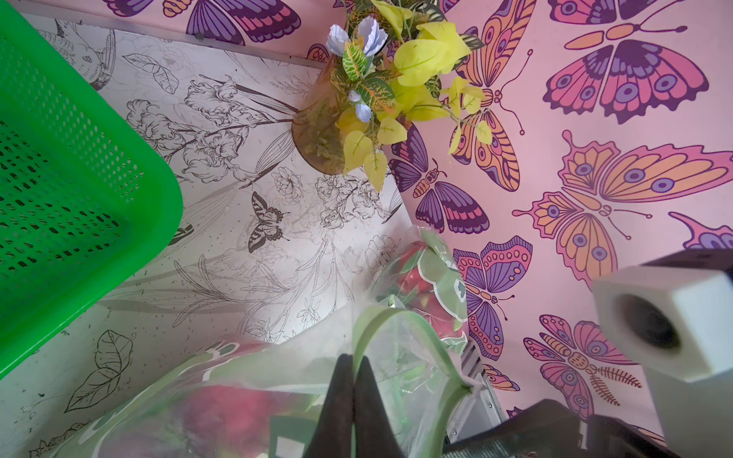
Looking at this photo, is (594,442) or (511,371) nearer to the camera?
(594,442)

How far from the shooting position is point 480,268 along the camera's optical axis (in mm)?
592

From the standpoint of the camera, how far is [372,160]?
0.343 m

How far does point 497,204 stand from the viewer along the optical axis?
0.532 meters

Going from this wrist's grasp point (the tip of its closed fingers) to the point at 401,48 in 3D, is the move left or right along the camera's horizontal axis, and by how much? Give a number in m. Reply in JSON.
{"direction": "right", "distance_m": 0.061}

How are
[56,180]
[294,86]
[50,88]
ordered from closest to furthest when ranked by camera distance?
[50,88]
[56,180]
[294,86]

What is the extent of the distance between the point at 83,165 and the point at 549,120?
2.169 feet

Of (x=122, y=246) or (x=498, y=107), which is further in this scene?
(x=498, y=107)

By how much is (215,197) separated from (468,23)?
1.796ft

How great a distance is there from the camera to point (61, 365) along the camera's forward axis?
240 millimetres

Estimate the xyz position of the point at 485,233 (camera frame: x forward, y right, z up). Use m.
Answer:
(0.563, 0.288, -0.019)

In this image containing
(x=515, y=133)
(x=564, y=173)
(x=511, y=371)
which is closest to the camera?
(x=564, y=173)

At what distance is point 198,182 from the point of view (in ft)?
1.181

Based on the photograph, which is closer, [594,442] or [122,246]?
[594,442]

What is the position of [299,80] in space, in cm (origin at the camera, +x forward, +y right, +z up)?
(54.0, -11.4, 28.2)

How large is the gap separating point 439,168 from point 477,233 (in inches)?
6.48

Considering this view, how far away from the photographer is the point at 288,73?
52.5 centimetres

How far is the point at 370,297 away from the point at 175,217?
0.346m

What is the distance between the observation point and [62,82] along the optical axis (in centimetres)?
22.5

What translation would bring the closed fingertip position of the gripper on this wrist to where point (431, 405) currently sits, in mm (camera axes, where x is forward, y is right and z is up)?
(5, 30, -16)

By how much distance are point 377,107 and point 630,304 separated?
26.0 centimetres

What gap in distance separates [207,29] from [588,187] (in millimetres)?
693

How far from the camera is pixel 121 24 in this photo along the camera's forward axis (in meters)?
0.362

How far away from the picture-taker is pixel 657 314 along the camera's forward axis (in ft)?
0.325

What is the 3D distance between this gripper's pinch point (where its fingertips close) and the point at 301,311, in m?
0.325

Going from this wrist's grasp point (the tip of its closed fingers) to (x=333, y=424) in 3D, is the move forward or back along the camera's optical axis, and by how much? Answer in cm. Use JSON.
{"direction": "back", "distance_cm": 3.2}

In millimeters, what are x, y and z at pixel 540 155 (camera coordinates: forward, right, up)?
(466, 337, 116)
